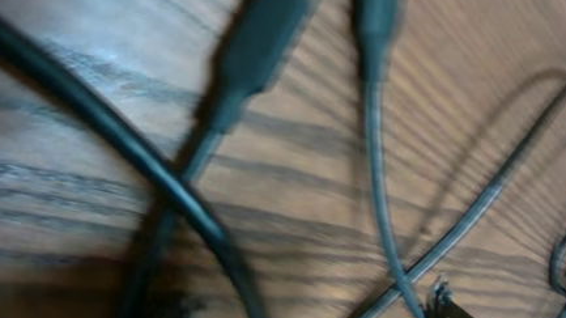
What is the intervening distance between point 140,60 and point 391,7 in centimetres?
6.4

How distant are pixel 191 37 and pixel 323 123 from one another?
0.041 metres

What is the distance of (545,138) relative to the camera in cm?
19.3

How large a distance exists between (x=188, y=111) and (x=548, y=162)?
0.186 metres

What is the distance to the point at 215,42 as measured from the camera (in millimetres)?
91

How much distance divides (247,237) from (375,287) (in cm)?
5.7

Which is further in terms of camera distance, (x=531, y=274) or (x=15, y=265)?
(x=531, y=274)

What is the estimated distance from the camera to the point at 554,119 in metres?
0.195

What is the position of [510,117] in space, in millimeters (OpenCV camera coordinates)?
(94, -17, 169)

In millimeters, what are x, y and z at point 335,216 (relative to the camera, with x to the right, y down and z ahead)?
(15, 17, 122)

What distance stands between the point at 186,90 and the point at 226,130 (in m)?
0.011

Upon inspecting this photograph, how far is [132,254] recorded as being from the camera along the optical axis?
90 mm

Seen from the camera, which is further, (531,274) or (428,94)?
(531,274)

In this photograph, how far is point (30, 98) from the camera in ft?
0.245

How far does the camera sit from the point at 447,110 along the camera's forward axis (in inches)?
5.63

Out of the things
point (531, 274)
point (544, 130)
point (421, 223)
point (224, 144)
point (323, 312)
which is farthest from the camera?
point (531, 274)

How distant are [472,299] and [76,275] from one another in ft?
0.536

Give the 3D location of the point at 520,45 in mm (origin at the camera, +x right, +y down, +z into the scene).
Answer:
(95, -45, 162)

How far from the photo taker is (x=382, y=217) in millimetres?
128

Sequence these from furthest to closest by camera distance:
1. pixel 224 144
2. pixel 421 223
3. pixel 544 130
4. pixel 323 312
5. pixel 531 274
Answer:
pixel 531 274
pixel 544 130
pixel 421 223
pixel 323 312
pixel 224 144

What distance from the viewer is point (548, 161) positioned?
19.9cm

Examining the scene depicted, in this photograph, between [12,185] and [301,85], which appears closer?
[12,185]

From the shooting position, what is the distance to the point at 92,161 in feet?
0.270
